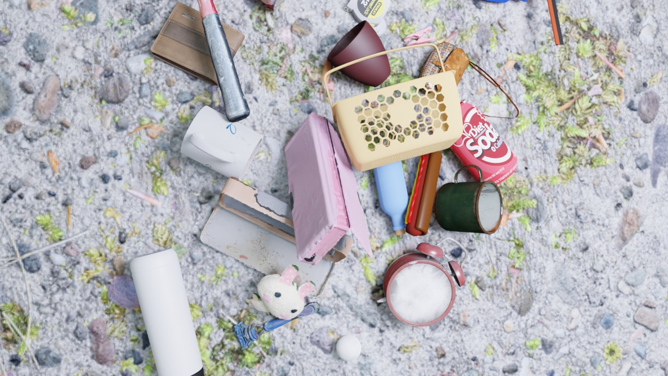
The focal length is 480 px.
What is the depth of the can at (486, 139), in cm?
80.4
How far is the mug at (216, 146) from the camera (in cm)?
72.2
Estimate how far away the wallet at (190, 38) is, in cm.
77.3
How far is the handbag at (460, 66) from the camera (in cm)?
83.1
